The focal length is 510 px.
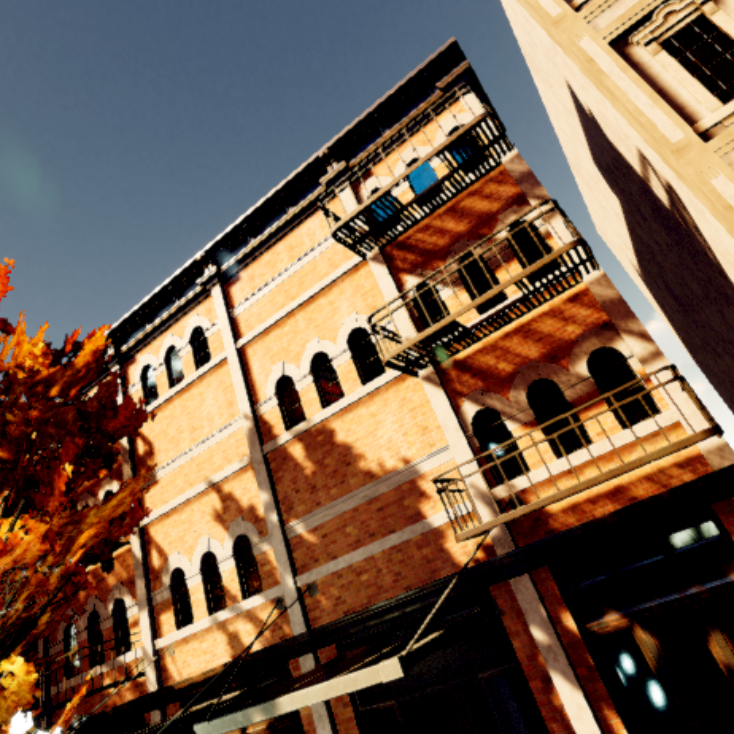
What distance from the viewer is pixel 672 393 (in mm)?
6836

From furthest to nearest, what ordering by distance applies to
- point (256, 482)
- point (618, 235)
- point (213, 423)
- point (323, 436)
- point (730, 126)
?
point (618, 235), point (213, 423), point (256, 482), point (323, 436), point (730, 126)

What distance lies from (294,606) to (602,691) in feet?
16.0

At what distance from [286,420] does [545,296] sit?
18.3 ft

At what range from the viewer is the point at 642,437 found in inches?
279

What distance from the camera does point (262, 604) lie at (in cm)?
990

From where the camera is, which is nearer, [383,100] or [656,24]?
[656,24]

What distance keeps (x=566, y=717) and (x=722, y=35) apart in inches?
358

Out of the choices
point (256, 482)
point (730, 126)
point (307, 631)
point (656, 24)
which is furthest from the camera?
point (256, 482)

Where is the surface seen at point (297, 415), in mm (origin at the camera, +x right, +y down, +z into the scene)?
(-1426, 943, 10448)

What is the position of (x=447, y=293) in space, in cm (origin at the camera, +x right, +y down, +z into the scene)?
(140, -133, 892)

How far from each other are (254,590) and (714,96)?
35.9ft

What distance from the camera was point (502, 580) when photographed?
7.75 metres

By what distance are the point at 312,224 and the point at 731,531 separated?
28.8ft

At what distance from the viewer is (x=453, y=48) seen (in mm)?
9427

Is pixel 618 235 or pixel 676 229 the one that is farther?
pixel 618 235

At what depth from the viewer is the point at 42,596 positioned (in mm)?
8441

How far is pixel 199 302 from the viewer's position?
40.9 feet

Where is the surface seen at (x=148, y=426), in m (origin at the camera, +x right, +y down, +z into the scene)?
(-5.43, 1.43, 12.62)

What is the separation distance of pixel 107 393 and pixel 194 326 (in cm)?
353

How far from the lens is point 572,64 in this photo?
8.20 meters

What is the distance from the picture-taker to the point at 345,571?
9.11m

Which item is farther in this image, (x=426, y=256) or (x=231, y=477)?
(x=231, y=477)
